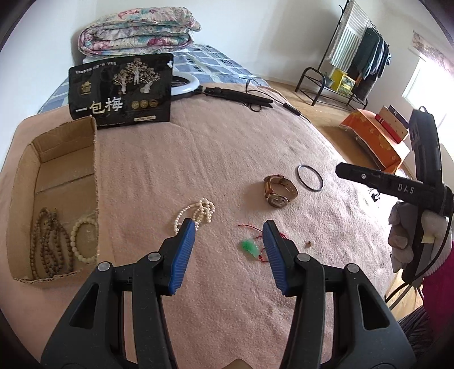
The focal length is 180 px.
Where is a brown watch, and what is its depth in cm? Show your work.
Location: (276, 200)
Endpoints: (268, 176), (288, 203)
Span in the image = sqrt((288 - 268)^2 + (203 - 176)^2) = 34 px
Actual span ≈ 5.6 cm
Depth = focal length * actual span / span in the image = 180 * 5.6 / 34 = 29.6 cm
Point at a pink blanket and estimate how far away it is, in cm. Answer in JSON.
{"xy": [216, 150], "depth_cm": 32.7}
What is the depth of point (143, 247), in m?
0.190
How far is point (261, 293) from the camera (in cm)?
18.7
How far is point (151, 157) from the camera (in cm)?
28.2
